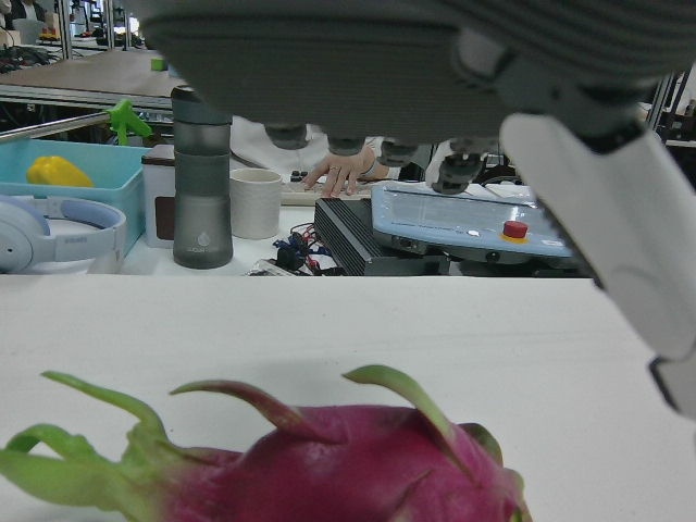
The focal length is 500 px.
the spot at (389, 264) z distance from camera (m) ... 0.64
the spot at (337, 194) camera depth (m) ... 0.99
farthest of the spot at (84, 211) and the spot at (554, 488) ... spot at (84, 211)
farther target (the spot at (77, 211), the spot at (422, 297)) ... spot at (77, 211)
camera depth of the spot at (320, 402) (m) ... 0.34
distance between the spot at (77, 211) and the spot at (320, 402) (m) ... 0.44
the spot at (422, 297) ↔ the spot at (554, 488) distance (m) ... 0.23
